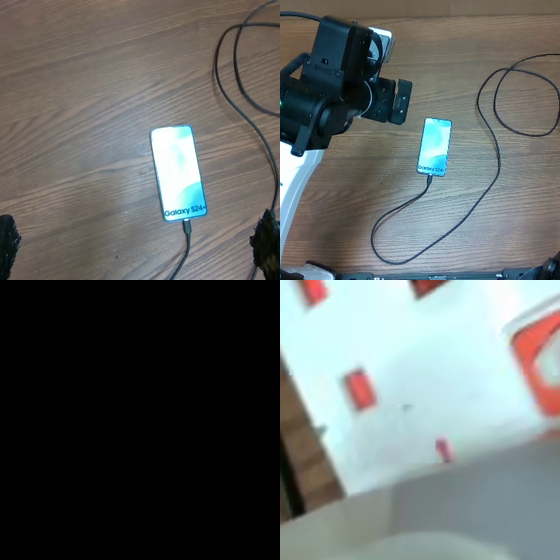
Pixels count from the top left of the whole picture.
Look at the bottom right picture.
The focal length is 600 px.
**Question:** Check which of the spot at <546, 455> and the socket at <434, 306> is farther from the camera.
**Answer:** socket at <434, 306>

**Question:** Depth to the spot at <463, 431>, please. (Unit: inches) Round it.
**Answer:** 4

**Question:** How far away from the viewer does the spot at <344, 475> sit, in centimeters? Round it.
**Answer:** 12

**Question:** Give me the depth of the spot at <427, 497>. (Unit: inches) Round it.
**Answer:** 3

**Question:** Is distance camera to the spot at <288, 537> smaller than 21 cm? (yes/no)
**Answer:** Yes

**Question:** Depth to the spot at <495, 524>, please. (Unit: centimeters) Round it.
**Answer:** 7

